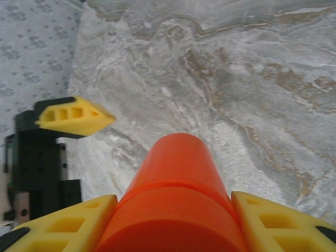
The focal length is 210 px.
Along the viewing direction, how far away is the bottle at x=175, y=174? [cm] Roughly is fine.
8cm.
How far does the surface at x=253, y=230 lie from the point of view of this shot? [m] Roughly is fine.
0.06m.
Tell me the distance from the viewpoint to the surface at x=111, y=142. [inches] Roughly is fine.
21in.
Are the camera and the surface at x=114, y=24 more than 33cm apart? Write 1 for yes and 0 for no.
1
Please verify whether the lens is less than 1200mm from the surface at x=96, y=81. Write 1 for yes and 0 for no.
1
